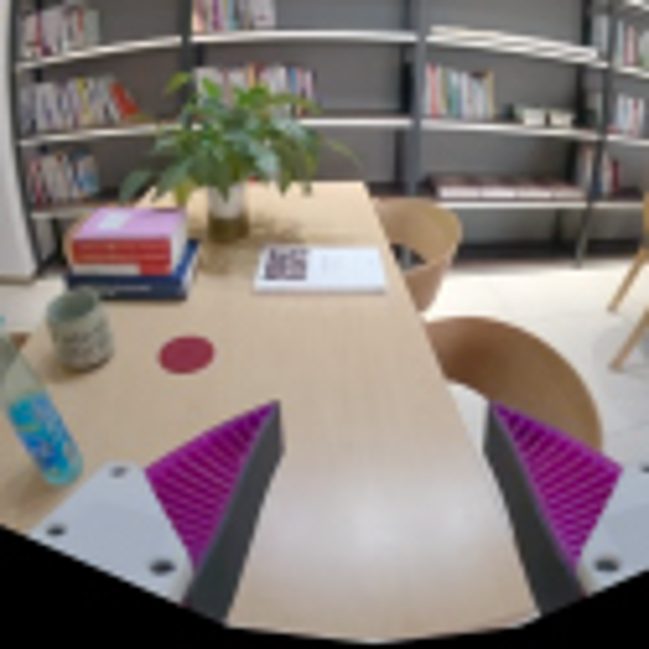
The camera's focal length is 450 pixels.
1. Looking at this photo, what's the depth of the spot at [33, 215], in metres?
2.16
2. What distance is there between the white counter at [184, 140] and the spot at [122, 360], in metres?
Not visible.
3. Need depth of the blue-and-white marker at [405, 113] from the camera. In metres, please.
Can't see any blue-and-white marker.
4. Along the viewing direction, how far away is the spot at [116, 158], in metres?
2.32
